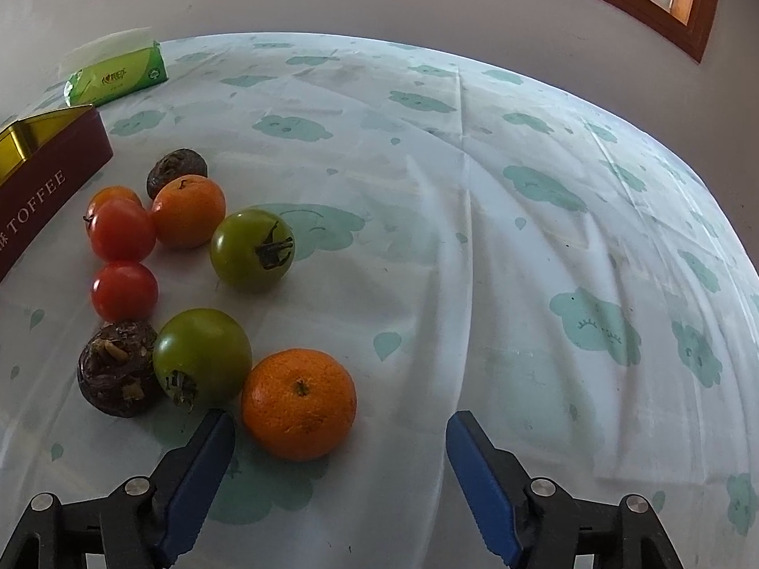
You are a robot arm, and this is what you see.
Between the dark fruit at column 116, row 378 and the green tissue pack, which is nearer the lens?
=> the dark fruit
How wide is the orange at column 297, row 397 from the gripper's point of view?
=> 3.7 cm
